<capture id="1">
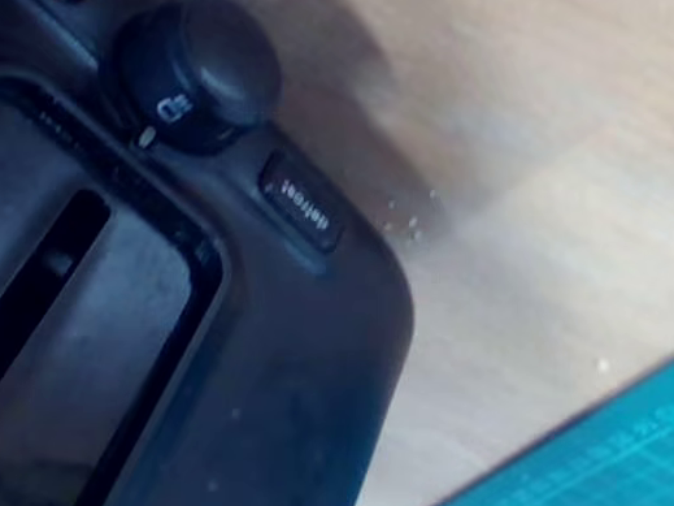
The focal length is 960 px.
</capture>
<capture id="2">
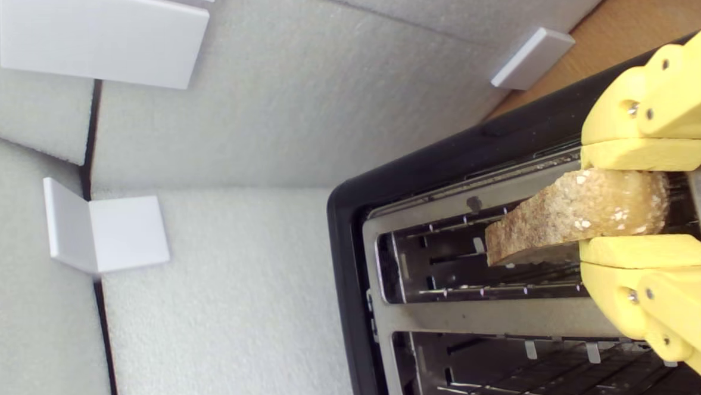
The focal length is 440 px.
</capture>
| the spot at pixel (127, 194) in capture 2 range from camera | 47.1 centimetres |
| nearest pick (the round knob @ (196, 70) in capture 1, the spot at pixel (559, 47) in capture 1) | the round knob @ (196, 70) in capture 1 |
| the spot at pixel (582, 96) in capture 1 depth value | 29.6 centimetres |
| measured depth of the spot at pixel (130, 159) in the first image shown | 24.5 centimetres |
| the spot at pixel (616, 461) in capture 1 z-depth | 41.2 centimetres |
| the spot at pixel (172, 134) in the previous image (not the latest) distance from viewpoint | 25.5 centimetres |
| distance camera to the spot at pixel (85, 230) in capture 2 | 41.9 centimetres |
